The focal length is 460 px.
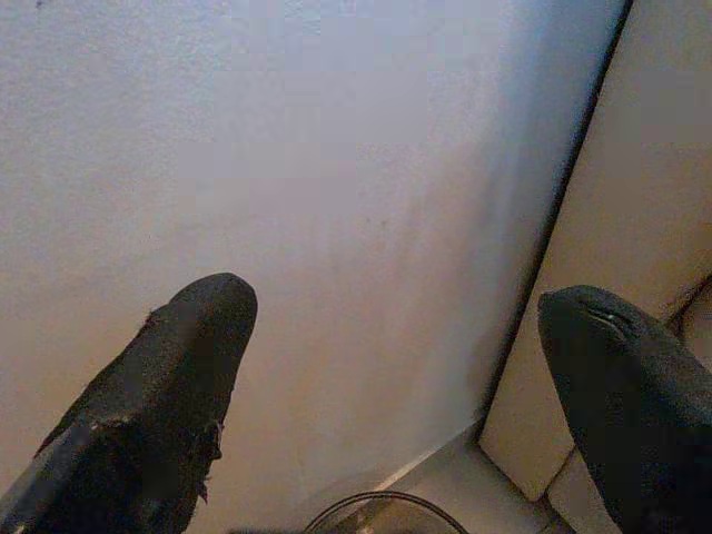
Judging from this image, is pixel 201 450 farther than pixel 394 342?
No

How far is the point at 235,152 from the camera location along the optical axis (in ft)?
0.75

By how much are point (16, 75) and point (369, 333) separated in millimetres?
311

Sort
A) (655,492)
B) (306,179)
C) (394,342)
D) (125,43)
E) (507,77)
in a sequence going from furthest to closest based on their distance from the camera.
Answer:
(394,342) > (507,77) > (306,179) > (125,43) > (655,492)

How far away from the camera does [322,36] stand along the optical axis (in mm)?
224

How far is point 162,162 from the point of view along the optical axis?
208 millimetres

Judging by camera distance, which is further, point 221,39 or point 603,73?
point 603,73

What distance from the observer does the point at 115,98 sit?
0.599ft

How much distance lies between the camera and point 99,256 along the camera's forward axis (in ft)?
0.70

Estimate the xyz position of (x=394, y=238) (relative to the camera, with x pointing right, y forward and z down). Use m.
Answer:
(0.027, 0.358, -0.022)

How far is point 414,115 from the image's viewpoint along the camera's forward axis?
301 millimetres

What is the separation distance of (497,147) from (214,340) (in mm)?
355

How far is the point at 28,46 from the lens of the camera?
159mm

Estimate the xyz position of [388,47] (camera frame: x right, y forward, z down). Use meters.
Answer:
(0.016, 0.256, -0.124)

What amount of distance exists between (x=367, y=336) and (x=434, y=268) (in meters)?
0.09

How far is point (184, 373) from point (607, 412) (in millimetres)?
70

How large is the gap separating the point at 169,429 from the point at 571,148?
48.2 centimetres

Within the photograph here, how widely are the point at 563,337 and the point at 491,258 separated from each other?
40.2 centimetres

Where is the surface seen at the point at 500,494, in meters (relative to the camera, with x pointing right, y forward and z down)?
(0.248, 0.797, 0.406)

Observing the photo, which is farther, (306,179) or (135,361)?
(306,179)

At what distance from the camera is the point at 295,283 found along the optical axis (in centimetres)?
31.3

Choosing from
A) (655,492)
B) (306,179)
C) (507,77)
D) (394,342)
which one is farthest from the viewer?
(394,342)

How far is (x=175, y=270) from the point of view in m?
0.24
